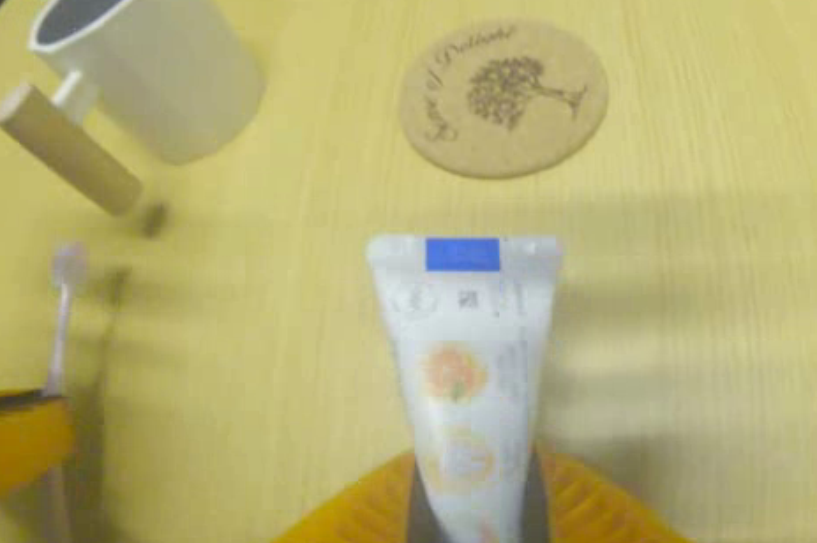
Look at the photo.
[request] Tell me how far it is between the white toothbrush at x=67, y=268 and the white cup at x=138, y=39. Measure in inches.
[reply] 4.4 inches
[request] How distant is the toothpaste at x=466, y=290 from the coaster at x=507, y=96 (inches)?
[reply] 6.2 inches
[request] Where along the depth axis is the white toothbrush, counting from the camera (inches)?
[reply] 7.8 inches
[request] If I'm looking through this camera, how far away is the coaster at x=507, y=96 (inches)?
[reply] 9.7 inches
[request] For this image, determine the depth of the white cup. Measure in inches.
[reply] 7.4 inches
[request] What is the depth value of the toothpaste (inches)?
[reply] 4.5 inches
